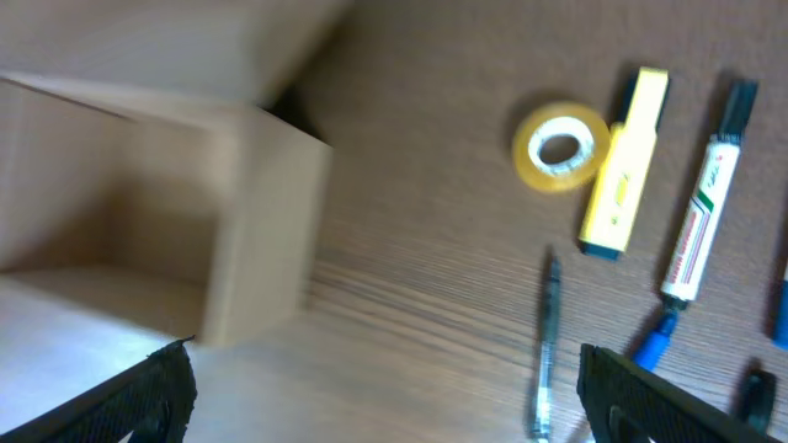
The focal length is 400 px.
[request] Left/right offset of the yellow highlighter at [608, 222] with respect to the end effector in cm? Answer in JSON. Count left as positive.
[reply] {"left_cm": -13.4}
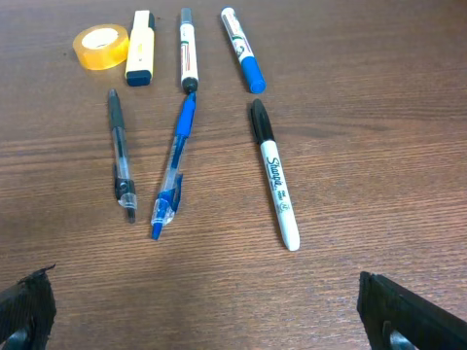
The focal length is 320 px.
[request] Left/right offset of the yellow highlighter with respect to the end effector in cm? Answer in JSON. Count left as positive.
[reply] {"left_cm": 6.9}
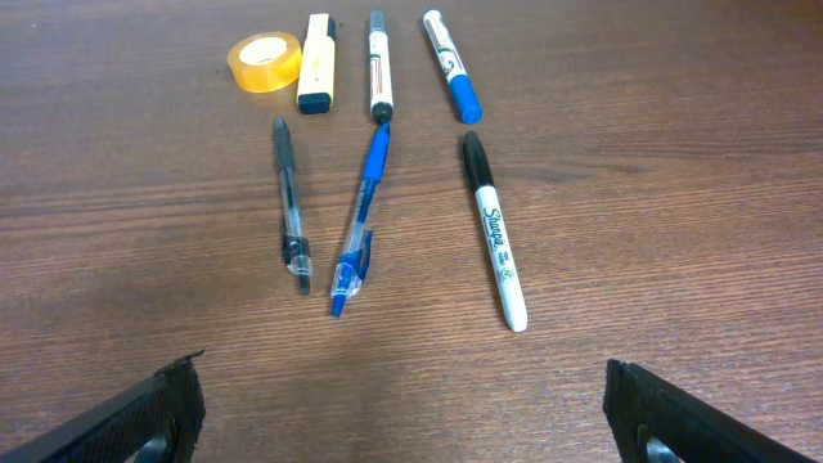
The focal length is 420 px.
[request] Left/right offset of the marker at [479, 171] with respect to the end effector in cm? Answer in JSON. Count left as positive.
[reply] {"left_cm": -4.2}
